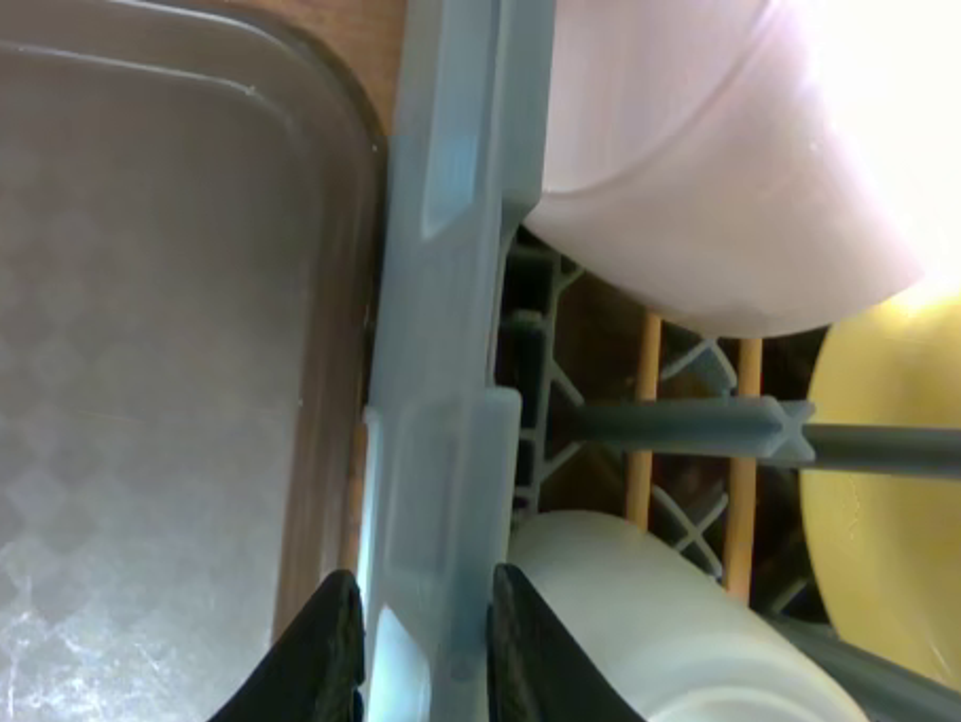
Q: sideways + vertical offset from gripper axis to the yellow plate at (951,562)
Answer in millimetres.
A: 137 mm to the right, 43 mm down.
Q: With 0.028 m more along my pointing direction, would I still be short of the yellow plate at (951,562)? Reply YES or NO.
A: YES.
